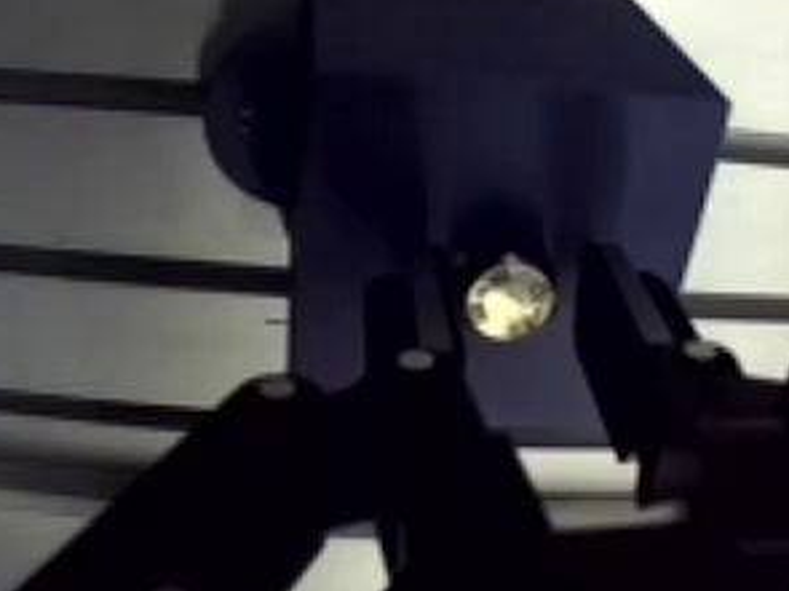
Query: What's the minimum gripper opening that fits around the shiny metal bolt at [512, 298]? [inches]
Result: about 0.6 in
Query: Can you measure the dark blue block at [517, 119] to the shiny metal bolt at [512, 298]? [inches]
Result: about 1.2 in
